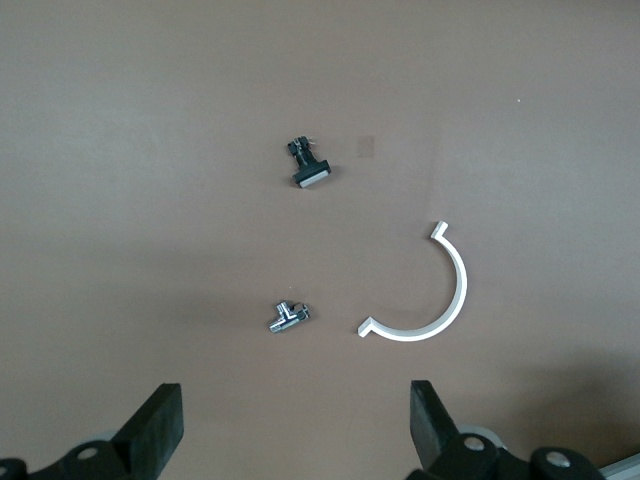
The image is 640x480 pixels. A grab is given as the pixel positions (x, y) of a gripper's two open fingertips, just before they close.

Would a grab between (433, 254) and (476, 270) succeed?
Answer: No

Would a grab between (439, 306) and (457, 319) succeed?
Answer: Yes

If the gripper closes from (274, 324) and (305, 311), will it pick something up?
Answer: No

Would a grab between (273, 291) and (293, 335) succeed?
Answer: Yes

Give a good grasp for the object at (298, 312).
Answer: [[278, 294], [295, 329]]

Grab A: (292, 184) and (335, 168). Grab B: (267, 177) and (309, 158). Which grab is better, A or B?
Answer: A

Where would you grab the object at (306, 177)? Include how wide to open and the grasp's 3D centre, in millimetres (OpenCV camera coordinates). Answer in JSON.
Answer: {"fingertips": [[293, 184], [330, 160]], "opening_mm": 61, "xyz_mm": [-15, -98, 530]}

